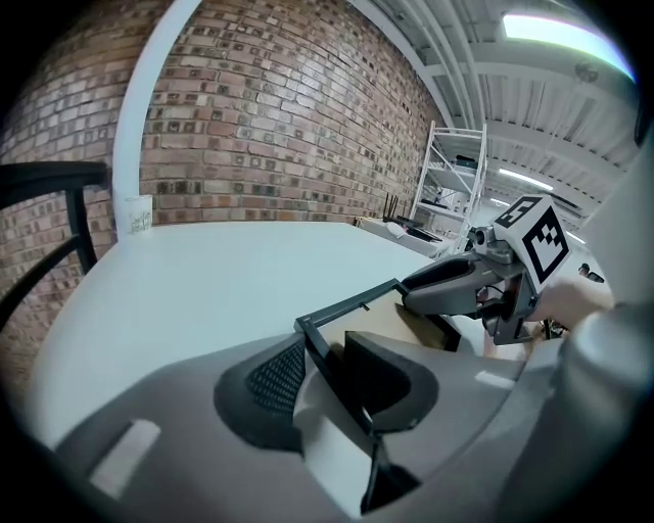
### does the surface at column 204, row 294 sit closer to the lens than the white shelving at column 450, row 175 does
Yes.

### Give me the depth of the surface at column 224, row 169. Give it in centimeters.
Roughly 51.2 cm from the viewpoint.

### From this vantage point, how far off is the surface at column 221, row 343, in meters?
Maybe 0.100 m.

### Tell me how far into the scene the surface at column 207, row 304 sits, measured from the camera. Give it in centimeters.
About 13.2 cm from the camera.

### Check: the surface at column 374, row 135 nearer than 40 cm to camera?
No.

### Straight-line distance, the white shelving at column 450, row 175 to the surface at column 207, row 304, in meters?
Around 2.175 m.

